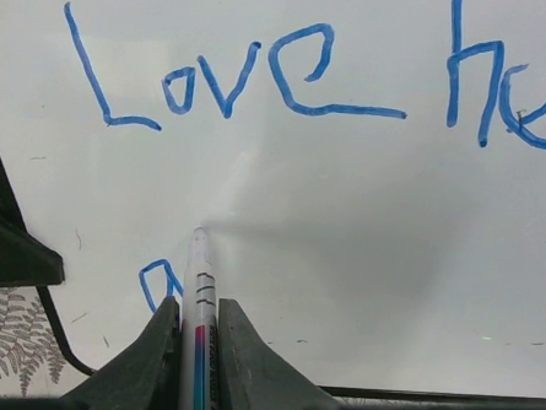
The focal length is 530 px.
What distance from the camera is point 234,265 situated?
0.214m

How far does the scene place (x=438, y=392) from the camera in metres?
0.236

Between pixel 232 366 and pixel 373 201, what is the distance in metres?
0.112

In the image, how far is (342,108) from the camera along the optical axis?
179mm

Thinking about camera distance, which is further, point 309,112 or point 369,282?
point 369,282

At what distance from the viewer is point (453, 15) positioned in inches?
6.40

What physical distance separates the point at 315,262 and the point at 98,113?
0.324ft

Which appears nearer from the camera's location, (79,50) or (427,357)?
(79,50)

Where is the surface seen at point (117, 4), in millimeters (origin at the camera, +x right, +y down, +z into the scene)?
(-50, -64, 169)

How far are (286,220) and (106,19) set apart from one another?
94 mm

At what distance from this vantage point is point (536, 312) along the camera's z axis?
20.9 cm

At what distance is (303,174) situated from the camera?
0.629 feet

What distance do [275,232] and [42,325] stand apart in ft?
0.547

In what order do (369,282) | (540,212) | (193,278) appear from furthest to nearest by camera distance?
(369,282) > (540,212) > (193,278)

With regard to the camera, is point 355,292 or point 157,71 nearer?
point 157,71

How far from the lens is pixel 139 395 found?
0.256 ft

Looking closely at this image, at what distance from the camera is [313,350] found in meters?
0.231

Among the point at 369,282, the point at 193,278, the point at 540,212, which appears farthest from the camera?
the point at 369,282

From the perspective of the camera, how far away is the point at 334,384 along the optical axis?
24.1cm

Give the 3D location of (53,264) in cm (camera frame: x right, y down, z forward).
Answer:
(-9.6, 2.6, 22.0)

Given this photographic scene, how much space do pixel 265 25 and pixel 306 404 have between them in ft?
0.408

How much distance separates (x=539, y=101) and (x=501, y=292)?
0.072 m

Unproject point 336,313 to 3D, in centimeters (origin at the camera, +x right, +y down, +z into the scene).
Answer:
(2.6, 4.5, 22.0)
